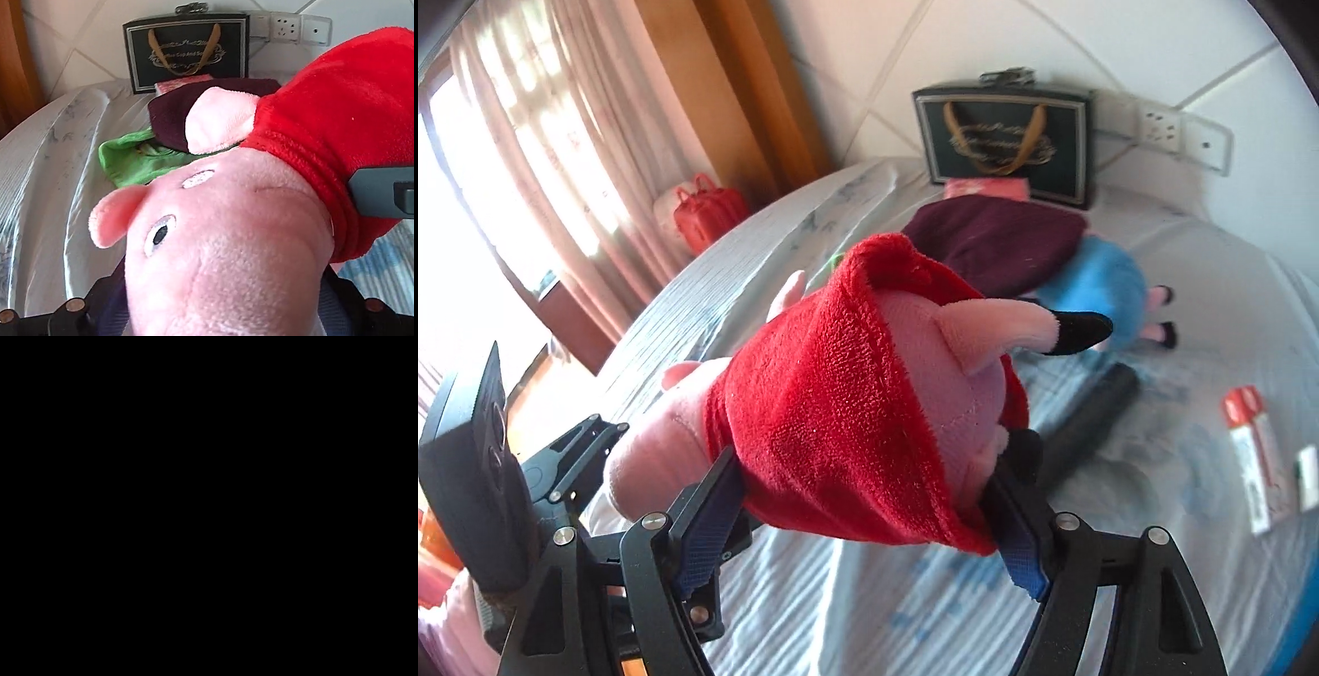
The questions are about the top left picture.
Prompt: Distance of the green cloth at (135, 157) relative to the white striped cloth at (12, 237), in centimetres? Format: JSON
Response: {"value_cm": 21.1}

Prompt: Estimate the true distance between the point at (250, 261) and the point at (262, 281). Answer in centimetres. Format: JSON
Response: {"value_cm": 0.7}

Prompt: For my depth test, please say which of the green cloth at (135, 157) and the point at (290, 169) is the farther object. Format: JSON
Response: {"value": "green cloth at (135, 157)"}

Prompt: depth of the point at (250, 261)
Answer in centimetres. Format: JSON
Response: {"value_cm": 6.7}

